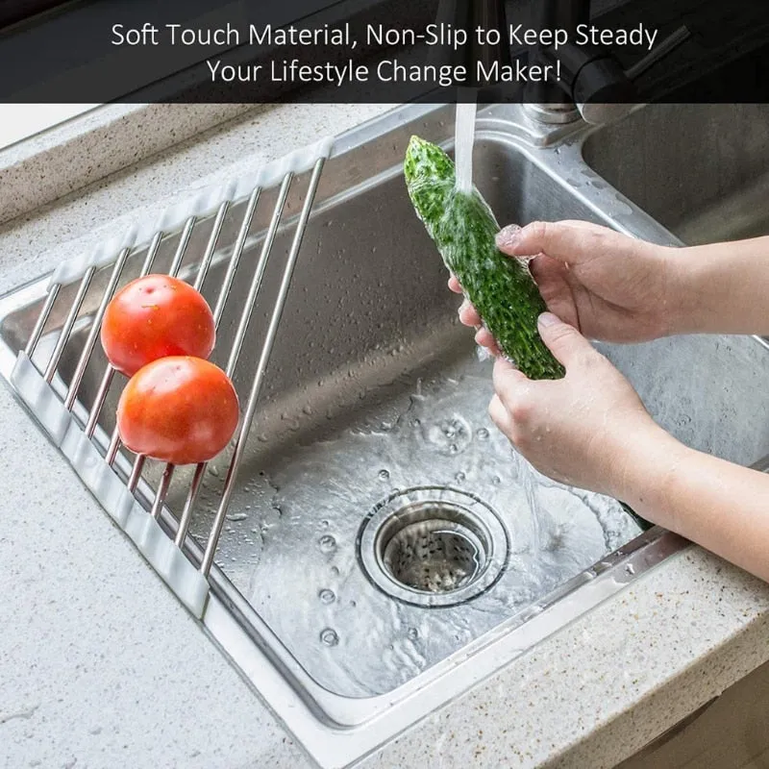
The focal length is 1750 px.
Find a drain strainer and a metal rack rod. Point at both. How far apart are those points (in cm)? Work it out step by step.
Drain strainer: at (434, 546), depth ≈ 129.7 cm
Metal rack rod: at (260, 374), depth ≈ 115.4 cm
Difference across the image ≈ 17.3 cm
Depth difference = 129.7 − 115.4 = 14.3 cm
Total distance = √(difference across the image² + depth difference²) = √(17.3² + 14.3²) = 22.4 cm
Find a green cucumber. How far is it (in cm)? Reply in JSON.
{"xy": [479, 258], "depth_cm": 114.3}
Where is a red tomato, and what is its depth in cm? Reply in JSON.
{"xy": [178, 410], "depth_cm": 107.1}
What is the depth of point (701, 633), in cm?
100.6
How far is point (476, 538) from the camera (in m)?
1.29
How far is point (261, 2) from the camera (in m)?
1.44
